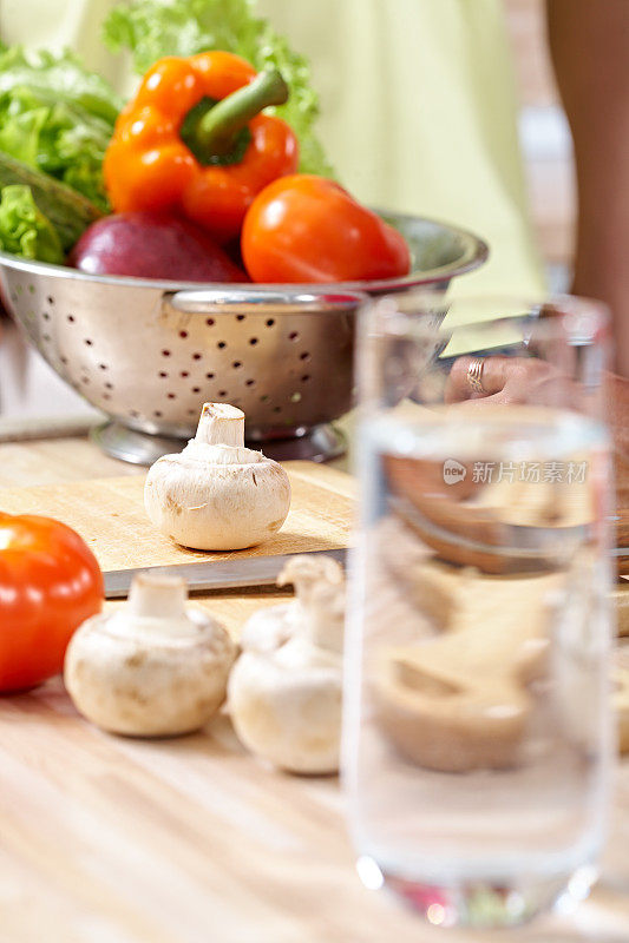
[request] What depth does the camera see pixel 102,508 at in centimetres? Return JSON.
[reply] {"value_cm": 79.5}
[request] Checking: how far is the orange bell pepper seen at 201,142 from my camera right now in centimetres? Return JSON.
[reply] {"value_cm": 95.9}
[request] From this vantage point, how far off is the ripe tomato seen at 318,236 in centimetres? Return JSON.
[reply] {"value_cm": 88.1}
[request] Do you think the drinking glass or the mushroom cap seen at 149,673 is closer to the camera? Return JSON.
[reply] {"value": "drinking glass"}
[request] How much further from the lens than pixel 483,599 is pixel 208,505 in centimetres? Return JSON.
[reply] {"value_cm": 24.2}
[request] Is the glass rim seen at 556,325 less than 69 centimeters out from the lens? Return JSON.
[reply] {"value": true}
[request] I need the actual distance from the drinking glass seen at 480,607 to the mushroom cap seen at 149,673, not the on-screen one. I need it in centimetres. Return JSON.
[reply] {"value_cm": 12.0}
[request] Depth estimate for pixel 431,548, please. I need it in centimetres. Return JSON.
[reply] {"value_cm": 47.9}
